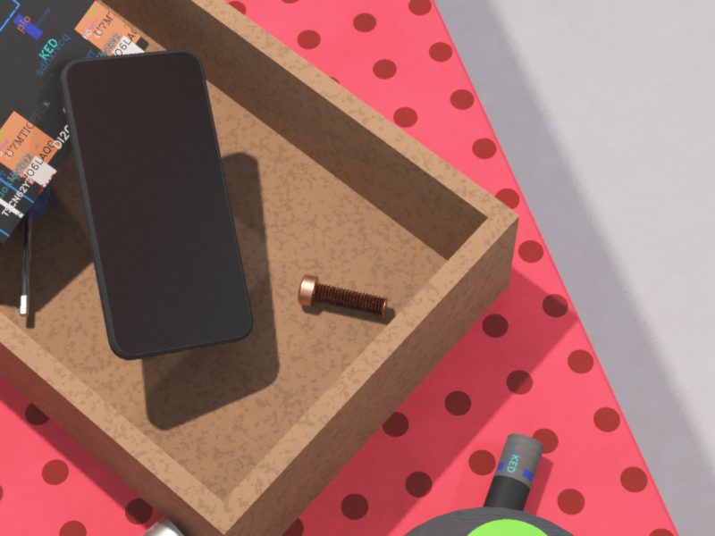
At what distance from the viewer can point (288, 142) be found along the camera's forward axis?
0.848 m

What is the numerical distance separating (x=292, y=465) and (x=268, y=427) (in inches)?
3.16

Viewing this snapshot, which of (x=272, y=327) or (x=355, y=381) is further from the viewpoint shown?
(x=272, y=327)

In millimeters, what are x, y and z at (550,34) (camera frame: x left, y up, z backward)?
(-207, 250, -1729)

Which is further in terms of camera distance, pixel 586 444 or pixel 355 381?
pixel 586 444

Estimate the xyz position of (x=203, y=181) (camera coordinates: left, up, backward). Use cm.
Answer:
(7.3, 4.1, -76.6)

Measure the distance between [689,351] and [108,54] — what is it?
3.042 feet

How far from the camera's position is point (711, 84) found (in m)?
1.698

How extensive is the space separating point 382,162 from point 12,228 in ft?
0.588

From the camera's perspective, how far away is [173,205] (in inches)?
29.85

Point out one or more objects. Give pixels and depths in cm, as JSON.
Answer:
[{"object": "phone", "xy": [155, 203], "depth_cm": 75.5}]

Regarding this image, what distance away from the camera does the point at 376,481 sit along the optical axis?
30.22 inches

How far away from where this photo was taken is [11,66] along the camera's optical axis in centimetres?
75.0

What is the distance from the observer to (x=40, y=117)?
0.760 m

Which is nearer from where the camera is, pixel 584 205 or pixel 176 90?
pixel 176 90

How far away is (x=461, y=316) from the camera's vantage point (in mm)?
774

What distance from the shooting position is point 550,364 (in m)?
0.793

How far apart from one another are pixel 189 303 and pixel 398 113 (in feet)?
0.577
